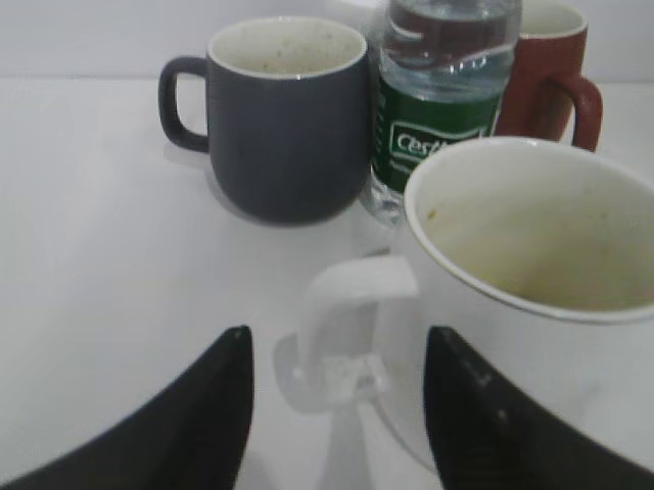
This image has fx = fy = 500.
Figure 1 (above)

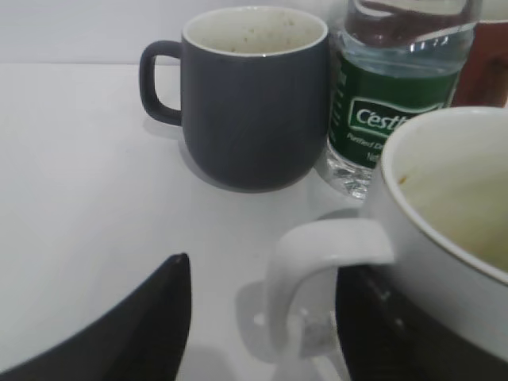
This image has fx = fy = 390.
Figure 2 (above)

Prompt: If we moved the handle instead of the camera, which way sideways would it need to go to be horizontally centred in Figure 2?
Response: Right.

